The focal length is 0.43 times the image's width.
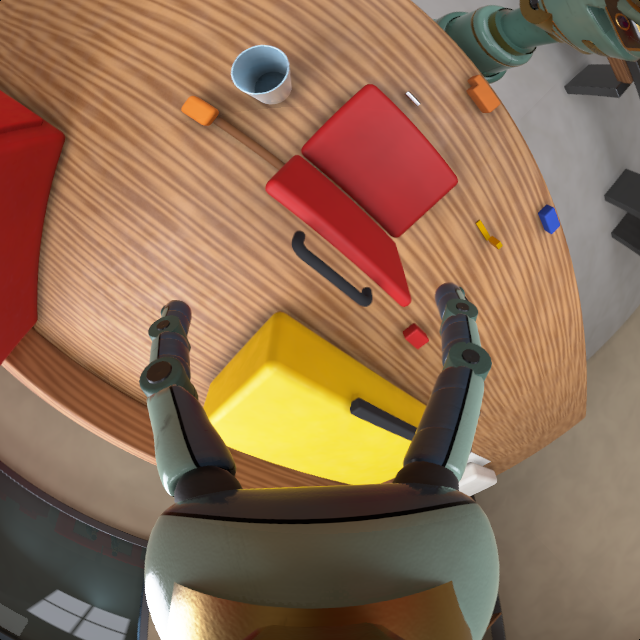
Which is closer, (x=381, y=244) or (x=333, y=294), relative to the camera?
(x=381, y=244)

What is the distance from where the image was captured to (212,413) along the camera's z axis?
0.56 meters

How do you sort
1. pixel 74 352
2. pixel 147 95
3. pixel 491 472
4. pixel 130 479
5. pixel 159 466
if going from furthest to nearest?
1. pixel 491 472
2. pixel 130 479
3. pixel 74 352
4. pixel 147 95
5. pixel 159 466

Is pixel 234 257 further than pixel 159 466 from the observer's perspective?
Yes

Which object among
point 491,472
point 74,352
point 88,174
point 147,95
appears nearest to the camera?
point 147,95

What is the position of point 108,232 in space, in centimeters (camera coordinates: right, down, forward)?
(-46.6, -19.3, 45.1)

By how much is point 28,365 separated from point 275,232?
0.94 meters

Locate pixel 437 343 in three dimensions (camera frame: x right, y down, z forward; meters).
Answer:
(0.312, 0.062, 0.675)

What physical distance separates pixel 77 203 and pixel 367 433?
86.3 centimetres

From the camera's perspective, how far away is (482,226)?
18.76 inches

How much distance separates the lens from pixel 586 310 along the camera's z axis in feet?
5.68

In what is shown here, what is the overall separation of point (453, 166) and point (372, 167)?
0.19m

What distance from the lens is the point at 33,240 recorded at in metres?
0.38

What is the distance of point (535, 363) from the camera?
0.77m

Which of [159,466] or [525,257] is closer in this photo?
[159,466]

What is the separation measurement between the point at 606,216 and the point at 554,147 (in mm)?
904

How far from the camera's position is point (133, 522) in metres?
0.99

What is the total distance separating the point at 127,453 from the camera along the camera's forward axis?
1.25 m

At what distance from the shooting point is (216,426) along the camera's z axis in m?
0.56

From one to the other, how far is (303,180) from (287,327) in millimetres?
323

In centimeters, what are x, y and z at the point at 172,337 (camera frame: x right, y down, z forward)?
(-4.3, 0.5, 7.2)

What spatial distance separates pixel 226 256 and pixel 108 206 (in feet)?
0.98

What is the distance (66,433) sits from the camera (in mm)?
1007
